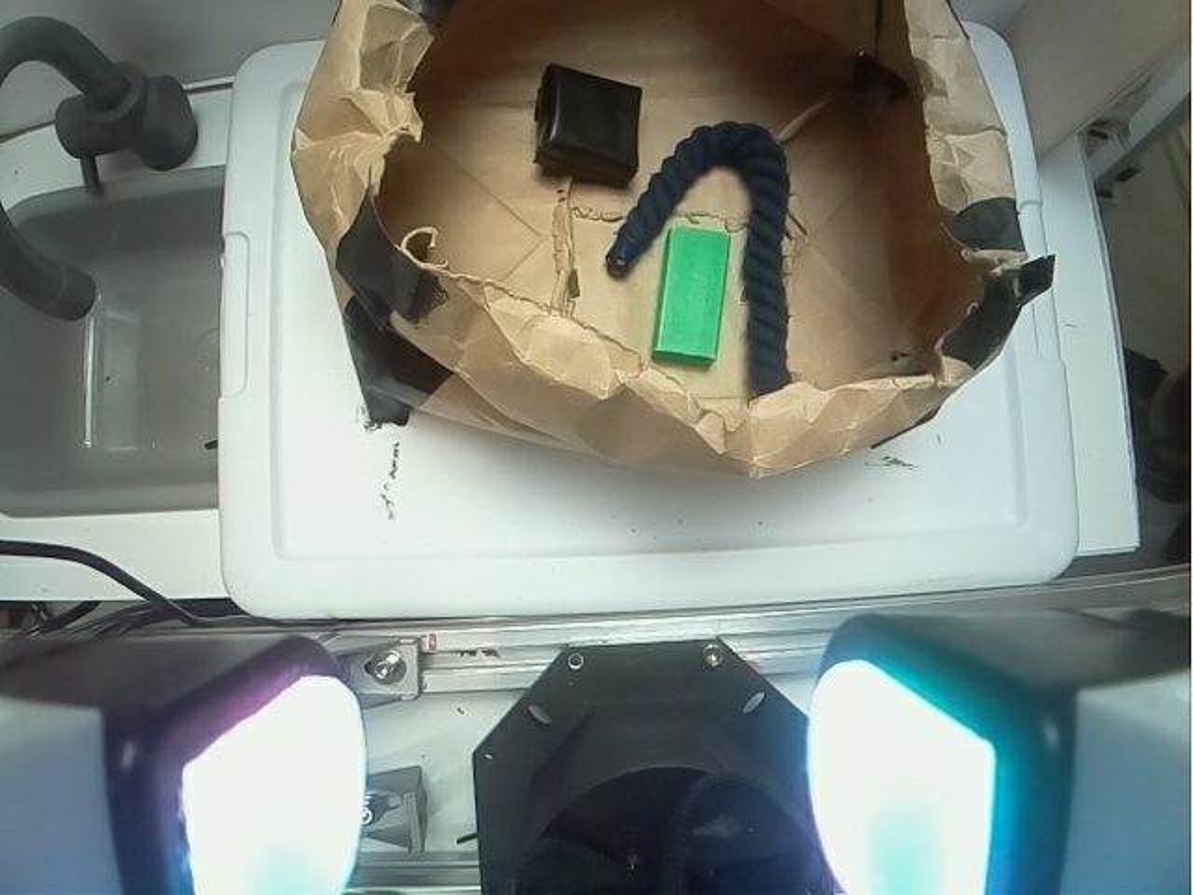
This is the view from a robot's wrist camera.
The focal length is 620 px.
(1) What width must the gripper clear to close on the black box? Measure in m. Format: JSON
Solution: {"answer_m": 0.048}
